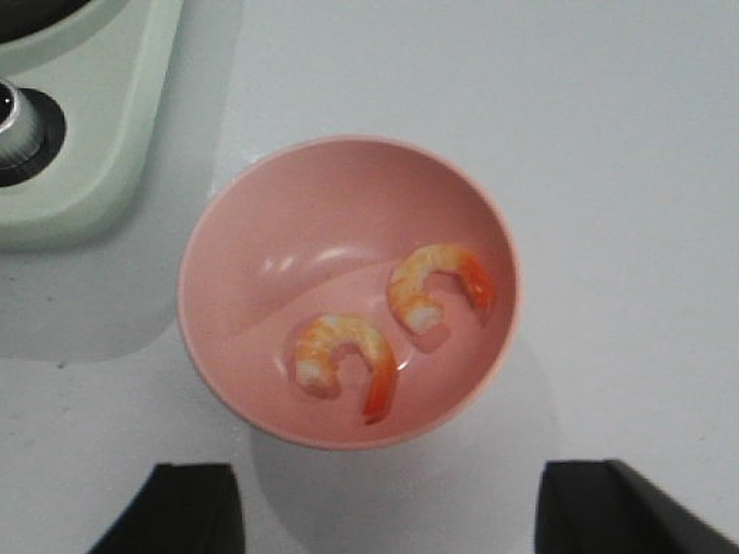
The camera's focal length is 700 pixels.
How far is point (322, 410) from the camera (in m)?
0.303
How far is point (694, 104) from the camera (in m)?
0.367
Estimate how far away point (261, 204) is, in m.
0.303
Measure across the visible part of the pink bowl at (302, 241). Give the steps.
True span ≈ 13.3 cm
Edges: (178, 293), (517, 293)
Span in pixels = 517 − 178 = 339 px
